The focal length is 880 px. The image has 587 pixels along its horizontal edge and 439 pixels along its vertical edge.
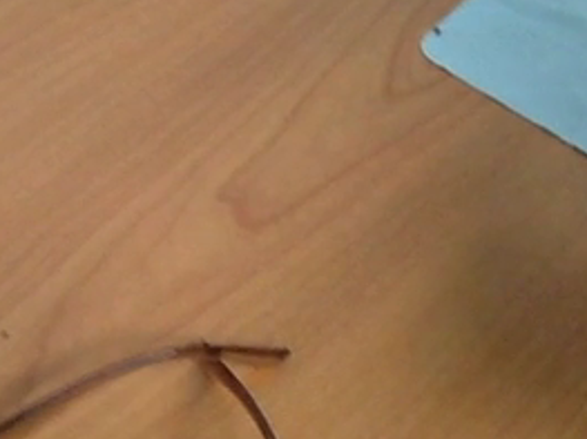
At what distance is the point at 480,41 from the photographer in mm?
396

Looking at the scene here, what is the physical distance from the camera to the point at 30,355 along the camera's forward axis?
10.99 inches

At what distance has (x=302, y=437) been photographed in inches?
10.97

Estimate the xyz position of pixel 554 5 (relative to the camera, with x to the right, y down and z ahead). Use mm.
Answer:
(115, -96, 416)

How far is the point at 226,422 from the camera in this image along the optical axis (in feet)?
0.910

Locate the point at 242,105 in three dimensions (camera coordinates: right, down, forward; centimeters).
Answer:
(-2.1, -4.6, 35.6)

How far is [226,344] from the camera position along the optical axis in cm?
29.3

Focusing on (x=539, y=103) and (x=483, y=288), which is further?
(x=539, y=103)

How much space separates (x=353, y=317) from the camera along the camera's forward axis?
1.006ft

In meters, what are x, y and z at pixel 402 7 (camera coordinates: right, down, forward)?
(0.047, -0.094, 0.402)

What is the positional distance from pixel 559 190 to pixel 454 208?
4.4 centimetres

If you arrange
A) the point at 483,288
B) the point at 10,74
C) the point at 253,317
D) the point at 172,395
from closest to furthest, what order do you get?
1. the point at 172,395
2. the point at 253,317
3. the point at 483,288
4. the point at 10,74

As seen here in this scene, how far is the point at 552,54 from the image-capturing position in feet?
1.301

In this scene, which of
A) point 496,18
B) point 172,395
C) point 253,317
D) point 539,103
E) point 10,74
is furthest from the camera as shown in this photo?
point 496,18

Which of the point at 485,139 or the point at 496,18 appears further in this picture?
the point at 496,18

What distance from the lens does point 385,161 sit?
349 millimetres

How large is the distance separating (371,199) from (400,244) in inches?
0.85

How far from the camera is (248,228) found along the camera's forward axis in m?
0.322

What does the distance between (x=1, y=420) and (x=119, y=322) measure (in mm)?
51

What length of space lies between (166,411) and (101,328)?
0.121ft

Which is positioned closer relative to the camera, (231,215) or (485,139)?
(231,215)

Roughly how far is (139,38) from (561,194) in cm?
18.1

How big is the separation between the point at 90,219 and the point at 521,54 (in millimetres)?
201
